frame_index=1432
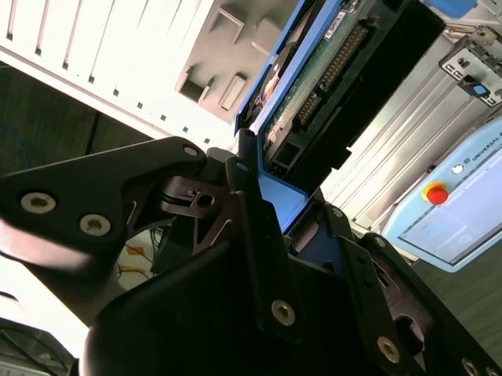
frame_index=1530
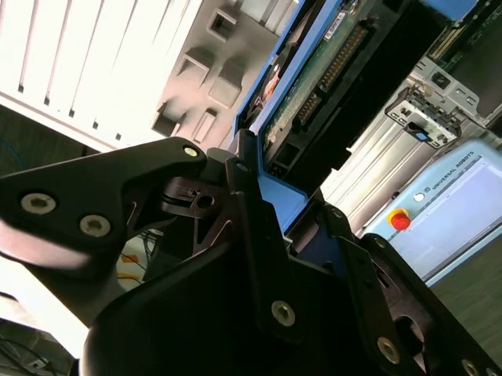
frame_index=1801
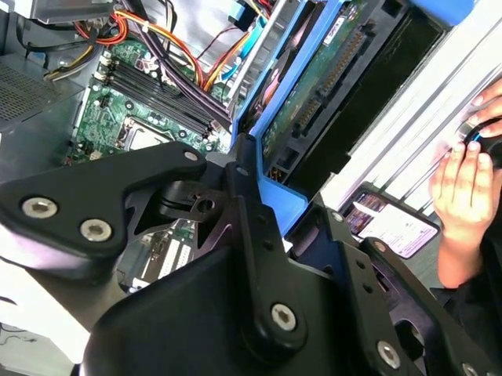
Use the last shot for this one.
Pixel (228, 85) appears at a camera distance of 37.7 cm.
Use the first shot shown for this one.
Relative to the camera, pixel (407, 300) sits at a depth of 10.5 cm.
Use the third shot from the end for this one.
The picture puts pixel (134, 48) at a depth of 44.9 cm.
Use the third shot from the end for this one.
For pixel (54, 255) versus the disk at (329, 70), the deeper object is the disk at (329, 70).
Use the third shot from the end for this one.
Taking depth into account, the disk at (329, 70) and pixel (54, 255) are 10.9 cm apart.
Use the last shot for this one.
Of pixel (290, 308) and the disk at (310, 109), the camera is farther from the disk at (310, 109).
